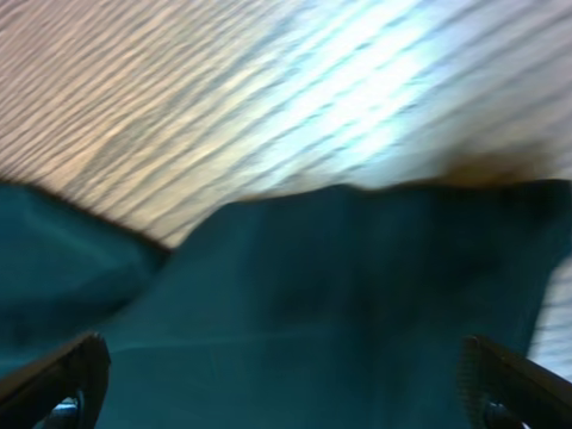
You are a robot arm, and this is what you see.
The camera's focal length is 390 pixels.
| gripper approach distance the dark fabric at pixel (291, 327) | 77 millimeters |
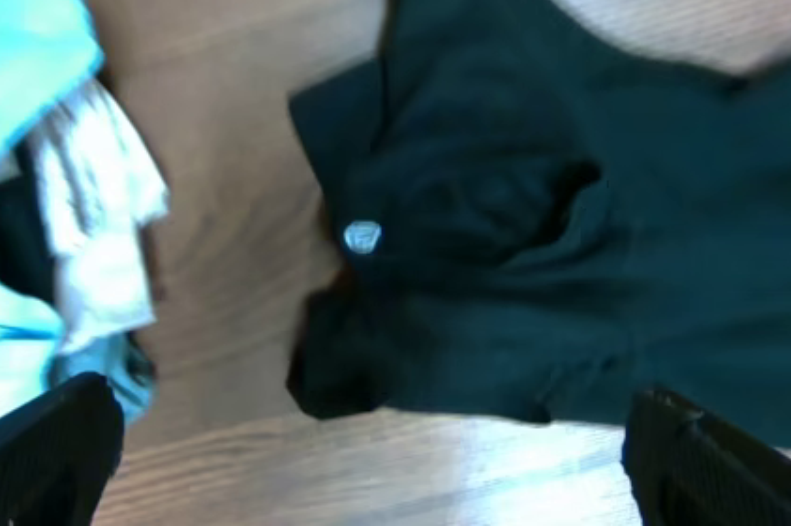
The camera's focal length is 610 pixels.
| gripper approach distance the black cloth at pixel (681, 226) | 208 millimeters |
